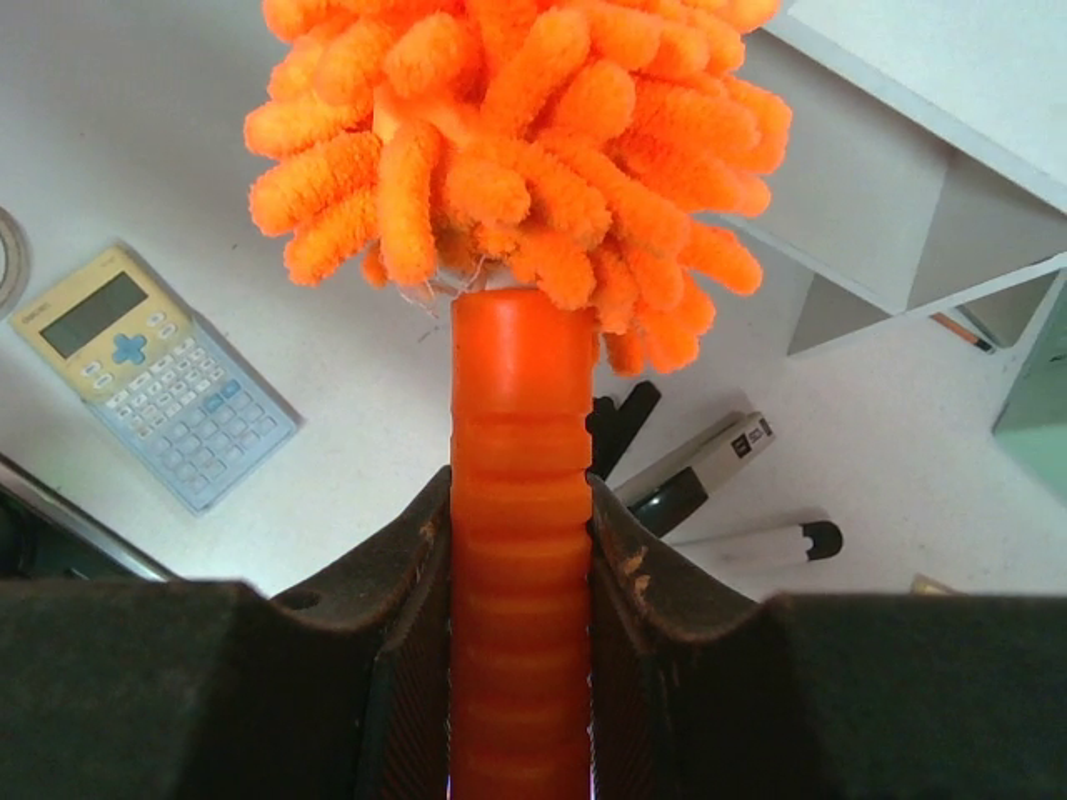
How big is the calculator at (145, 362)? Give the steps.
Real size ≈ 16.1 cm
Edges: (65, 279), (249, 470)
Size in the image = √((249 - 65)² + (470 - 279)²) = 265 px
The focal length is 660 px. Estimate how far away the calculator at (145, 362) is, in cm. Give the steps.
Distance = focal length · real size / size in the image = 660 · 16.1 / 265 = 40.1 cm
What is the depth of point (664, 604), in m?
0.075
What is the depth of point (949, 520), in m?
0.533
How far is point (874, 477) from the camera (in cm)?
52.3
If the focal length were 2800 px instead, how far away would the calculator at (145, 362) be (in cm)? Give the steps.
Distance = focal length · real size / size in the image = 2800 · 16.1 / 265 = 170.1 cm
